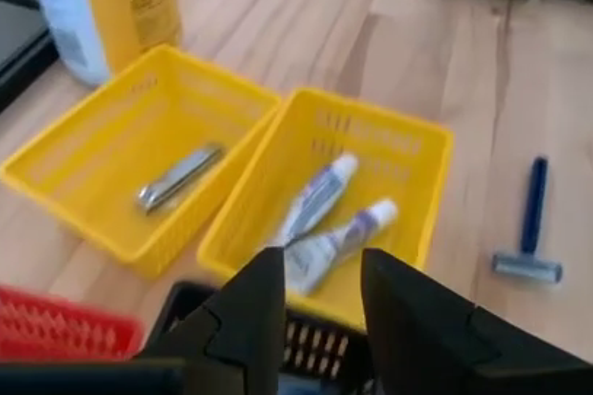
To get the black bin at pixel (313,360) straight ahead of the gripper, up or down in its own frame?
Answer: down
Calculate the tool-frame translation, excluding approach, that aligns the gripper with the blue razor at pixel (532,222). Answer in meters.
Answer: 0.164 meters to the right, 0.077 meters down
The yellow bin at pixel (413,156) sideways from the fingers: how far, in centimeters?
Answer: 8.0 centimeters to the right
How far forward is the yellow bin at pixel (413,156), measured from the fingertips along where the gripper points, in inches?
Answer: approximately 8.6 inches
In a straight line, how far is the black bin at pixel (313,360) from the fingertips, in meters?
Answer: approximately 0.159 meters
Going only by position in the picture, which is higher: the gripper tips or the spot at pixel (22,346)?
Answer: the gripper tips
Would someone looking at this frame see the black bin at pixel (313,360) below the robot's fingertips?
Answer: yes
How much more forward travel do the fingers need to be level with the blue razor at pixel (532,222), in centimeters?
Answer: approximately 20.4 centimeters
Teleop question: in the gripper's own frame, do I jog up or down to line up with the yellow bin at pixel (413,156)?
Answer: down
